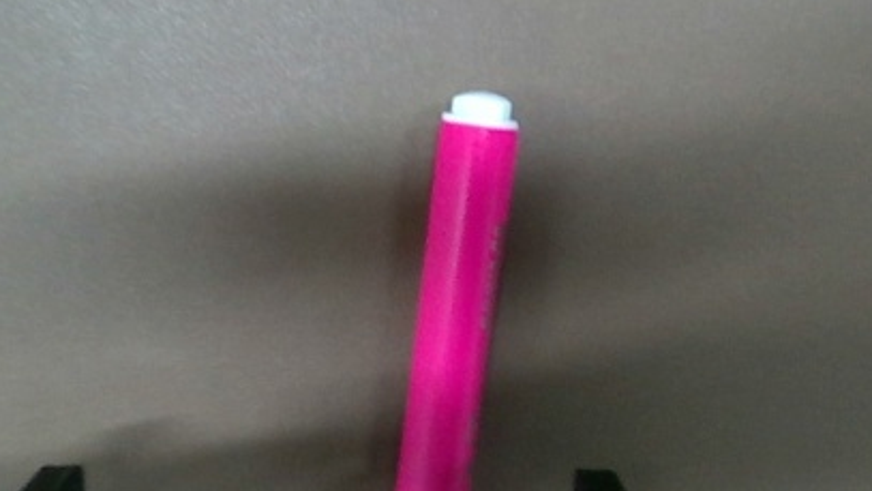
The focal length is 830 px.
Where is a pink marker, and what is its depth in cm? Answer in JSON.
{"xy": [474, 159], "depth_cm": 14.4}
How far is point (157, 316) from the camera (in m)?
0.158
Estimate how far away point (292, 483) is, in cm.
16.6
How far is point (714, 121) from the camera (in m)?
0.159
